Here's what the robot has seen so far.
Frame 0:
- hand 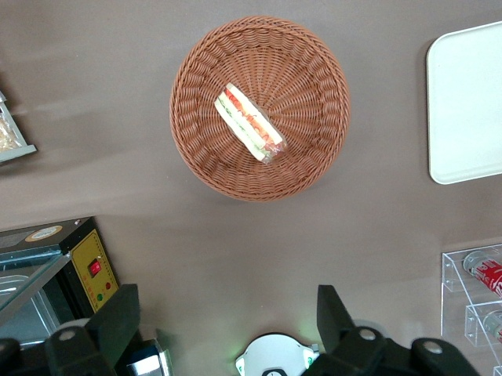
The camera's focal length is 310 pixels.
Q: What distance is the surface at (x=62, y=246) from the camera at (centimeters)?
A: 50.3 cm.
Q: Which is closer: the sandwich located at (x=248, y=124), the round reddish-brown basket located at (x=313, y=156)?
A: The sandwich.
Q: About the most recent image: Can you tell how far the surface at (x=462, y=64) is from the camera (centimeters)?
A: 51.7 cm.
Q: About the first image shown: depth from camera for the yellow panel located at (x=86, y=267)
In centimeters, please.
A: 55.5 cm.
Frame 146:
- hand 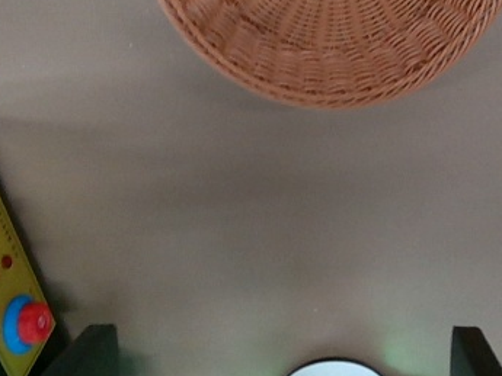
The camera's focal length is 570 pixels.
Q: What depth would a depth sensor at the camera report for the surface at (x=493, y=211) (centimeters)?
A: 57.3 cm.
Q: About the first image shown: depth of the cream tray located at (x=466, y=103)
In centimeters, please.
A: 53.8 cm.
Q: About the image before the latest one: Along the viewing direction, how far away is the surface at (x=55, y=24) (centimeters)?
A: 50.0 cm.
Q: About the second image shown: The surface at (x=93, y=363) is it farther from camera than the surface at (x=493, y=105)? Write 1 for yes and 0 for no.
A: 0
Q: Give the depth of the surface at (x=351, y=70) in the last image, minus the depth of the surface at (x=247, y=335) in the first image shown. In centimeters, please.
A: -23.3 cm.
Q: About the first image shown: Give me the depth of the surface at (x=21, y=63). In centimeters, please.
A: 51.9 cm.
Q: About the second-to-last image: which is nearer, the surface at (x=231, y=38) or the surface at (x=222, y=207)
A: The surface at (x=231, y=38).
